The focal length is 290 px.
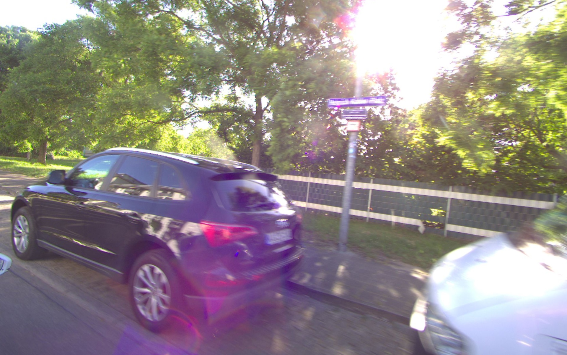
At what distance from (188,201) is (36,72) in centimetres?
1694

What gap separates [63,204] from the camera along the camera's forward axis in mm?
3479

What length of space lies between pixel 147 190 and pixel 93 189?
104 centimetres

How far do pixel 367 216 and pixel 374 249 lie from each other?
4688mm

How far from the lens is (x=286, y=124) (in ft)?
20.8

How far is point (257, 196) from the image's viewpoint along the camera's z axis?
3592mm

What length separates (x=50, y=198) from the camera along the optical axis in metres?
3.63

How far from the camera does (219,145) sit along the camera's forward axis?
45.4 feet

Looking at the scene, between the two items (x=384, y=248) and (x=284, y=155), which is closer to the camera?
(x=384, y=248)

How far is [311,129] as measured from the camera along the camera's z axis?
6.51m

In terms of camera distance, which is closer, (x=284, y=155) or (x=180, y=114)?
(x=284, y=155)

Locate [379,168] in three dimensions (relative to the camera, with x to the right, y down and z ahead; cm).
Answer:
(360, -62, 1112)

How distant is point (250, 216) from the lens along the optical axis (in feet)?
8.95

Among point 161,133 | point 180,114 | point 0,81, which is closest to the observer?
point 180,114

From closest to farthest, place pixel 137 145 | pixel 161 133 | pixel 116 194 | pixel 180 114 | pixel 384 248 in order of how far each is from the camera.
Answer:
pixel 116 194 < pixel 384 248 < pixel 137 145 < pixel 180 114 < pixel 161 133

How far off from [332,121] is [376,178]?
4084mm

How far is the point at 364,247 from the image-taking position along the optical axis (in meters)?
6.09

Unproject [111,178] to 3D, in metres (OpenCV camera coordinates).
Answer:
(-1.93, -0.07, 3.24)

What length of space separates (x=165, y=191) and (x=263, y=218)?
1.05 m

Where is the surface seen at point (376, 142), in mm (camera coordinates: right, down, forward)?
(3535, -1582, 11210)

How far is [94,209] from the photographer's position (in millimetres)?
3155

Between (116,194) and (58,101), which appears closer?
(116,194)

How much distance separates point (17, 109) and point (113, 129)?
7515mm
